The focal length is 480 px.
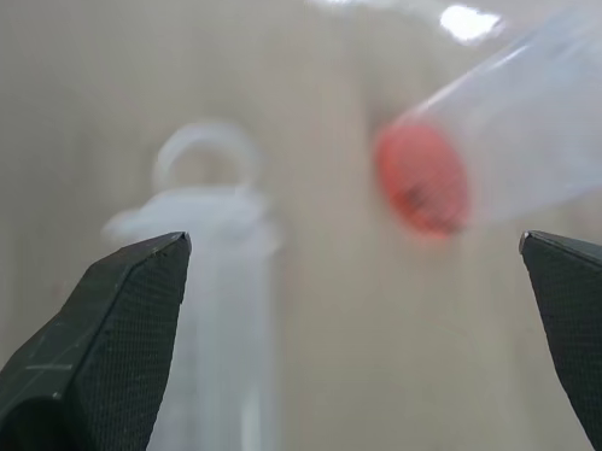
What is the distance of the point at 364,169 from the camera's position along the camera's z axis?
22.5cm

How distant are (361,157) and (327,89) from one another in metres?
0.037

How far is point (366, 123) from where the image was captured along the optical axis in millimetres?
236

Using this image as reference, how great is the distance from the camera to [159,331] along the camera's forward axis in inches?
3.29

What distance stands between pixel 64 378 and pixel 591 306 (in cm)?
7.7

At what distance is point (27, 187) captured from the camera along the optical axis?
142 millimetres

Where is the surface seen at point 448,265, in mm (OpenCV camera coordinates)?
(72, 20, 231)

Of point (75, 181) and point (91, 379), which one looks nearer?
point (91, 379)

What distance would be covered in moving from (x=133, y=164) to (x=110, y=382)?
10.8cm

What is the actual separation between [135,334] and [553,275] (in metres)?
0.073

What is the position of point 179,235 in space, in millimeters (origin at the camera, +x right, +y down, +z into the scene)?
(-24, 2, 97)

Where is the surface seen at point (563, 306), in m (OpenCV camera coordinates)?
(0.047, 0.014, 0.083)

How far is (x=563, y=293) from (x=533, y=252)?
0.013m

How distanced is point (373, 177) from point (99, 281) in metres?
0.170

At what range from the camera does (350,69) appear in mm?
242

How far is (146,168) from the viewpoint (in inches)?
6.35

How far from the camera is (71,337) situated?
0.206ft

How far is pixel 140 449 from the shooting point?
72 mm

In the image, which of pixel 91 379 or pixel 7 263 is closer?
pixel 91 379

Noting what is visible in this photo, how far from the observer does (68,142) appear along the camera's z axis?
15.2 cm
